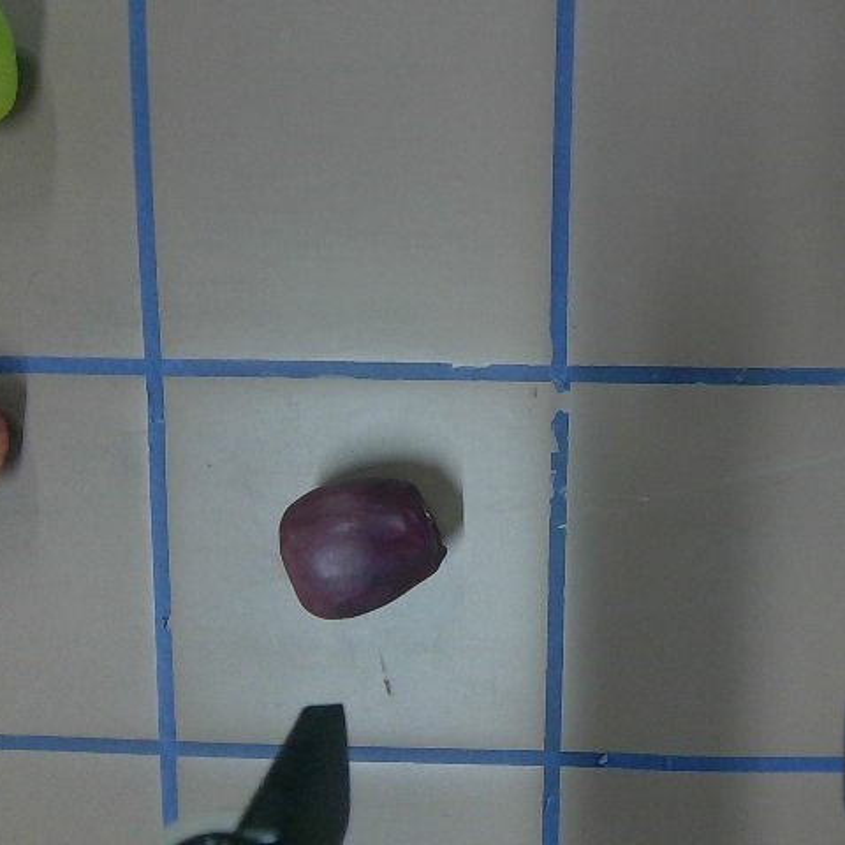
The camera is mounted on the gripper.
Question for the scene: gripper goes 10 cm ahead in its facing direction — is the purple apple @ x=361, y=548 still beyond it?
yes
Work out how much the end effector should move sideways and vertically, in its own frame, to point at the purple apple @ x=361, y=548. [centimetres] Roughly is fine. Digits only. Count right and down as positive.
[-10, 4]
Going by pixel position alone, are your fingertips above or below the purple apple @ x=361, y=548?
below
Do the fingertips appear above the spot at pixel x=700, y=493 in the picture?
no
